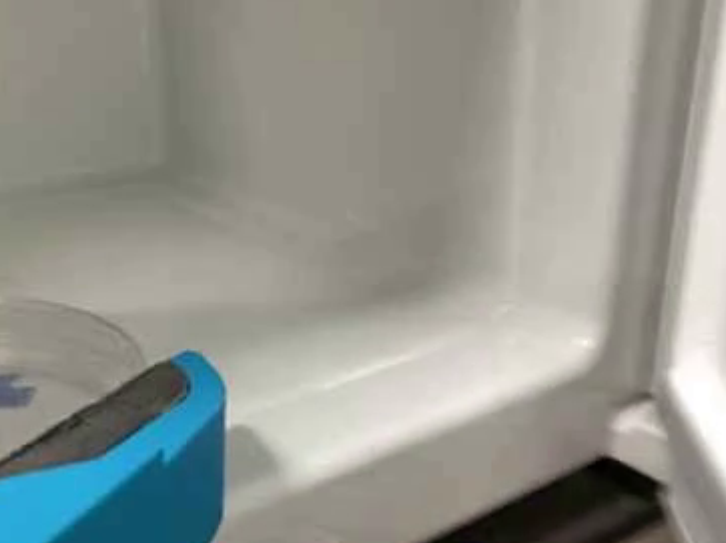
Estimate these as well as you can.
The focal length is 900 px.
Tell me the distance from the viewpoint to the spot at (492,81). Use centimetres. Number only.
25.0

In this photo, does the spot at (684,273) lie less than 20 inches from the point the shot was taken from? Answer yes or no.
Yes

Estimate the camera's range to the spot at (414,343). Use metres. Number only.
0.257

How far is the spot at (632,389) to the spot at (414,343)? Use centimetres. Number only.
6.0

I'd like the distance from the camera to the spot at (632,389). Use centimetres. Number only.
25.3

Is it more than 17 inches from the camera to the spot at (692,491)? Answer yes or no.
No

